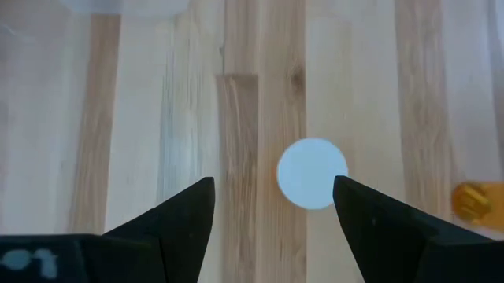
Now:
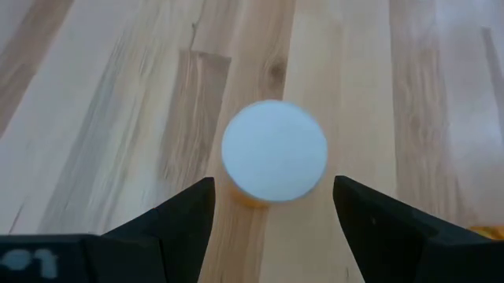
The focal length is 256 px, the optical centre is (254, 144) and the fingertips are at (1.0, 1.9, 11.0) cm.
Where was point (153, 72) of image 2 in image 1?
[199, 101]
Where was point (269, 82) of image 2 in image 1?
[293, 90]
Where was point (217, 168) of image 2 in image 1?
[264, 171]
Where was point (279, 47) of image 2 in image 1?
[297, 56]
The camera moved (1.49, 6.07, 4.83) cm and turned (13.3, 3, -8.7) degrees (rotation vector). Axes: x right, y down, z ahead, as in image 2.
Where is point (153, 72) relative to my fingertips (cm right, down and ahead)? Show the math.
Match in image 1: (199, 101)
Lens distortion: small
Corrected for the turn = (199, 101) rotated by (-13.3, -3, 8.7) degrees = (188, 152)
Shift in y = 152 − 72 = 80 px
Pixels from centre = 152 − 144 = 8 px
Depth = (focal length × move down − pixels from centre × move ahead) / shift = (256 × 6.07 − 8 × 4.83) / 80 = (1553.92 − 38.64) / 80 = 1515.28 / 80 = 18.9 cm
Right of the camera = (x − centre x) × depth / focal length = (153 − 254) × 18.9 / 256 = -7.5 cm
Down from the camera = (y − centre y) × depth / focal length = (72 − 144) × 18.9 / 256 = -5.3 cm
From the fingertips = (right, down, depth) − fingertips = (-7.5, -5.3, 18.9) − (1.0, 1.9, 11.0) = (-8.5, -7.2, 7.9) cm
Would the fingertips close on that exact spot? no
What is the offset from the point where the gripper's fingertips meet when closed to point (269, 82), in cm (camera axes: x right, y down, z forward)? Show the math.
Match in image 1: (293, 90)
Lens distortion: small
Corrected for the turn = (293, 90) rotated by (-13.3, -3, 8.7) degrees = (282, 155)
Shift in y = 155 − 82 = 73 px
Pixels from centre = 155 − 144 = 11 px
Depth = (focal length × move down − pixels from centre × move ahead) / shift = (256 × 6.07 − 11 × 4.83) / 73 = (1553.92 − 53.13) / 73 = 1500.79 / 73 = 20.6 cm
Right of the camera = (x − centre x) × depth / focal length = (269 − 254) × 20.6 / 256 = 1.2 cm
Down from the camera = (y − centre y) × depth / focal length = (82 − 144) × 20.6 / 256 = -5.0 cm
From the fingertips = (right, down, depth) − fingertips = (1.2, -5.0, 20.6) − (1.0, 1.9, 11.0) = (0.2, -6.9, 9.6) cm
Would the fingertips close on that exact spot? no
